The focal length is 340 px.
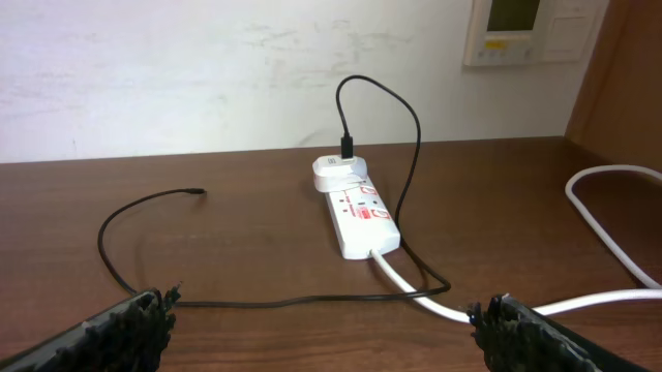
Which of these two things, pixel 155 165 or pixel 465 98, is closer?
pixel 155 165

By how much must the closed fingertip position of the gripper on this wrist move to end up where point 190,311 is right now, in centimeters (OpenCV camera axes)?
(-12.6, 8.1, 21.2)

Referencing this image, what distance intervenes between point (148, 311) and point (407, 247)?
1.064 feet

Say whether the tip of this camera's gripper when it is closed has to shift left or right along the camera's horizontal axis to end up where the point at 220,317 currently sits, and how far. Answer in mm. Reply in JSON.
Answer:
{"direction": "left", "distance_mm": 96}

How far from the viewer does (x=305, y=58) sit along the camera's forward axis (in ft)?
1.817

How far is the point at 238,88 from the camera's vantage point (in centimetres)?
56.8

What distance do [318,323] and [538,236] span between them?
28.5 cm

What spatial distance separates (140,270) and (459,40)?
57.3 cm

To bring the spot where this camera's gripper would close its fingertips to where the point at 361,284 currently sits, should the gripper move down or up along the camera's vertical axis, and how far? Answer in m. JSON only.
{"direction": "down", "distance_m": 0.064}

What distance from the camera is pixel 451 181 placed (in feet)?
1.684

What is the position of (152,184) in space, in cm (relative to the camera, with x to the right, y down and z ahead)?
(-26.9, -0.2, 51.3)

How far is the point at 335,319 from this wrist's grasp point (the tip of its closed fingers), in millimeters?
220

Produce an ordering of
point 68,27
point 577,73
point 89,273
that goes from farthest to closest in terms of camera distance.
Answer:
point 577,73
point 68,27
point 89,273

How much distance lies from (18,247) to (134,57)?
315 mm

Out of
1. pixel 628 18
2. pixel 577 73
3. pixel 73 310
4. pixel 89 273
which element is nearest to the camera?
pixel 73 310

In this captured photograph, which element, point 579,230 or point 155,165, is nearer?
point 579,230

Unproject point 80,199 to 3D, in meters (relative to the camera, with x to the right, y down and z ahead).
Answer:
(-0.355, 0.021, 0.477)

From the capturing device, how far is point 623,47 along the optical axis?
0.554 meters

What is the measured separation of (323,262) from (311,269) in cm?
1.5

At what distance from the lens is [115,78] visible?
541 millimetres

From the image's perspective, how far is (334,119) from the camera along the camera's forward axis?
610mm

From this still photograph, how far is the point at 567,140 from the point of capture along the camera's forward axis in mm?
654

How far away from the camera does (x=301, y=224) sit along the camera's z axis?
421 millimetres

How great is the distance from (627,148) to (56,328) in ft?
2.626

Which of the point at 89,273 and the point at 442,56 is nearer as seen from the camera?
the point at 89,273

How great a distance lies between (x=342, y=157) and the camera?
0.444m

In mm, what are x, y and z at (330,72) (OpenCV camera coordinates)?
(4, -191, 569)
